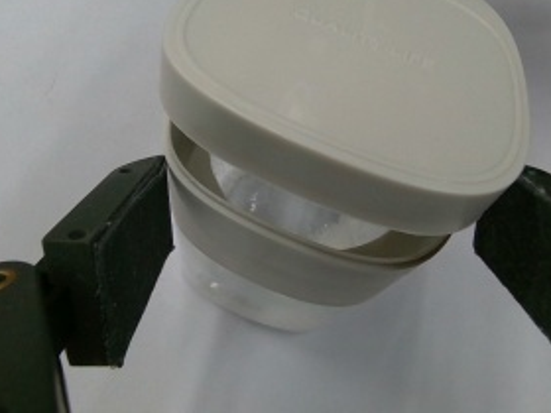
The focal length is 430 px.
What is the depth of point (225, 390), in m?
0.162
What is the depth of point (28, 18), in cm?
23.2
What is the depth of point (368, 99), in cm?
7.7
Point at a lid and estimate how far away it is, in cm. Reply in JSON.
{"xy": [343, 81], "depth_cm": 7.8}
